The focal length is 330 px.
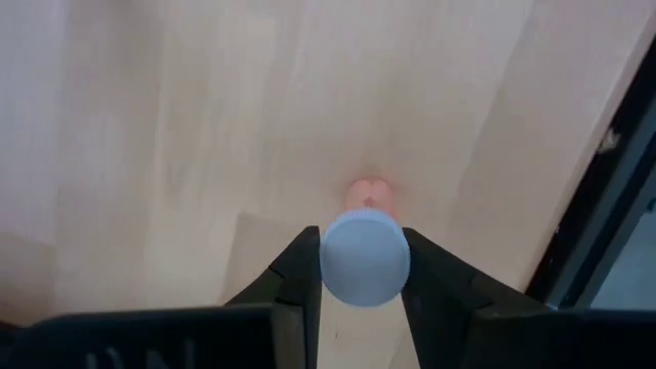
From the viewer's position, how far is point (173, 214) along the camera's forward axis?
162mm

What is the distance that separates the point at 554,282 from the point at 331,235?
12.3cm

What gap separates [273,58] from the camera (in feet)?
0.455

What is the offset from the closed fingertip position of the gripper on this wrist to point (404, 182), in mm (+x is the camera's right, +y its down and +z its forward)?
(22, -21, 38)

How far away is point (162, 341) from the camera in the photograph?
0.036 metres

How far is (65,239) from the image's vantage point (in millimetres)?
172

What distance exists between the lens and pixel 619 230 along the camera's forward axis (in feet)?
0.469

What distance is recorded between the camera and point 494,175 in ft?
0.470

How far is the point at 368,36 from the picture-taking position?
0.133 m

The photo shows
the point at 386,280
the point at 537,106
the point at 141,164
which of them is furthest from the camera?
the point at 141,164

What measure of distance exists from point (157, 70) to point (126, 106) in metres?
0.023

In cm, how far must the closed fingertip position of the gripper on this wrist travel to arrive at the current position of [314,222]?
5.0

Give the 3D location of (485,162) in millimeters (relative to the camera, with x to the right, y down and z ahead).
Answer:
(66, -11, 142)

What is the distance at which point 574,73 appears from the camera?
130 mm

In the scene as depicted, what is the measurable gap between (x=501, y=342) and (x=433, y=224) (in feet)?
0.335

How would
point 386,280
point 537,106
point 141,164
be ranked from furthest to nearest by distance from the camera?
point 141,164, point 537,106, point 386,280

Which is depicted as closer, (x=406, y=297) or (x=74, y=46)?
(x=406, y=297)

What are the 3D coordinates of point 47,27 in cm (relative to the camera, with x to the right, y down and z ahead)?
(-12.5, -7.0, 14.4)

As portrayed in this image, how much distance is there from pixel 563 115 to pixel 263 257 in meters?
0.146

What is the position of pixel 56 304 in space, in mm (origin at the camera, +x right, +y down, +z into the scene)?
(-154, 66, 183)

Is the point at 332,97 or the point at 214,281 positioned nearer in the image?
the point at 332,97

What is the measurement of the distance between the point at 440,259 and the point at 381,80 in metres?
0.084

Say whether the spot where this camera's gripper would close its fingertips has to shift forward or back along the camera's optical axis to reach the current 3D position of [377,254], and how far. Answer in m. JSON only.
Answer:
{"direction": "back", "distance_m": 0.019}

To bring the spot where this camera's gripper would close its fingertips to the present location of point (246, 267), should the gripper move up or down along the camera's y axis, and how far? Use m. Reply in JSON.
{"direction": "down", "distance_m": 0.021}

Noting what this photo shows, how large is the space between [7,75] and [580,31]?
24.7cm

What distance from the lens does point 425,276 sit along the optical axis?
81 mm

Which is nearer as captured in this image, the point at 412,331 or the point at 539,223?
the point at 412,331
